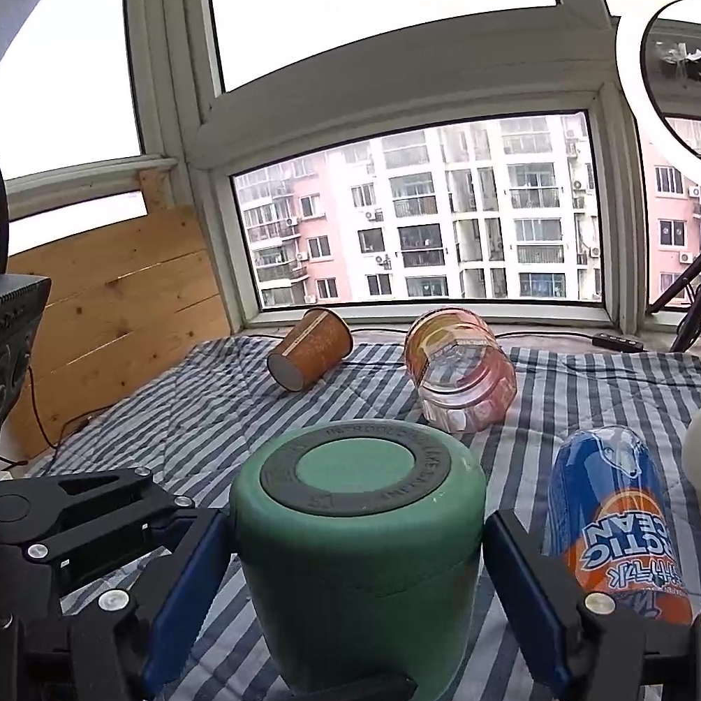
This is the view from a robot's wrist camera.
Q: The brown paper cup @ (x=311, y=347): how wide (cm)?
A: 6.3 cm
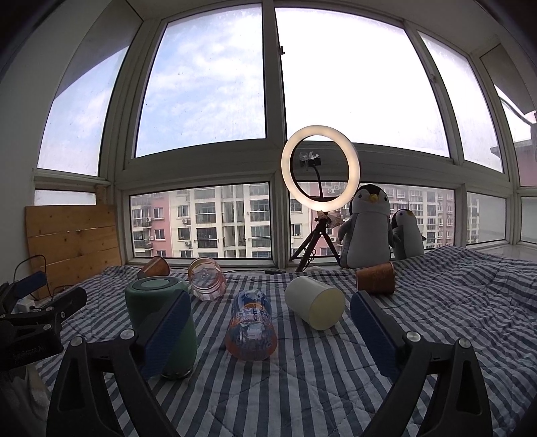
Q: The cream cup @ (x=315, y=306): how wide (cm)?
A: 6.9 cm
